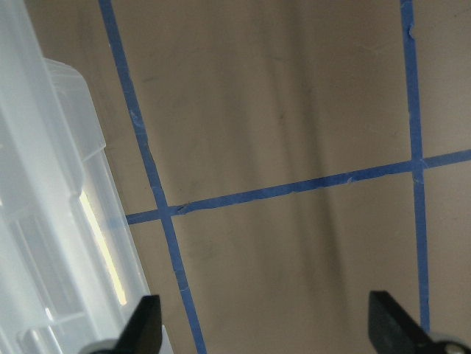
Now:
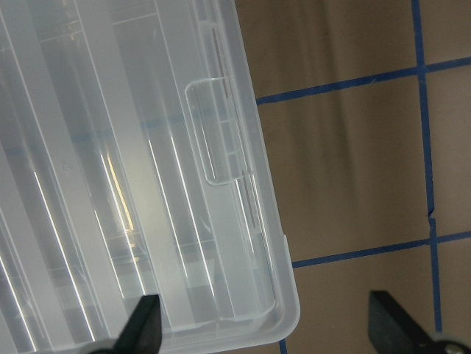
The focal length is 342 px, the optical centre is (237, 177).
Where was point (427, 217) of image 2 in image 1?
hidden
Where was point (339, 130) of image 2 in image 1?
[304, 242]
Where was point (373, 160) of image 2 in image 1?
[351, 278]
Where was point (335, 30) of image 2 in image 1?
[295, 111]
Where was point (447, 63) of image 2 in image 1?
[457, 154]
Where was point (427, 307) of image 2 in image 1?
out of view
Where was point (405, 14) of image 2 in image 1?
[397, 87]
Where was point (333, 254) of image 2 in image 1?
out of view
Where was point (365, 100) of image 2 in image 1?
[339, 204]
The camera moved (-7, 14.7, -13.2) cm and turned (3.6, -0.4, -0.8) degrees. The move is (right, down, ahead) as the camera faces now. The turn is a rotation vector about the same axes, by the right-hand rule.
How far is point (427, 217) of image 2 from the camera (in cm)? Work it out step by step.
Match in image 1: hidden, so can't triangulate
Depth ≈ 48.6 cm
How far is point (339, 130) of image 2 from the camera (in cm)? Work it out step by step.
Match in image 1: (304, 242)
Lens distortion: small
Without the rotation = (304, 242) rotated by (-3.6, 0.4, 0.8) degrees = (306, 266)
Parallax in y = 266 - 130 = 136 px
Pixels from centre = 266 - 177 = 89 px
Depth = (focal length · move down - pixels from centre · move ahead) / parallax = (342 · 14.7 - 89 · (-13.2)) / 136 = (5027.4 - (-1174.8)) / 136 = 6202.2 / 136 = 45.6 cm
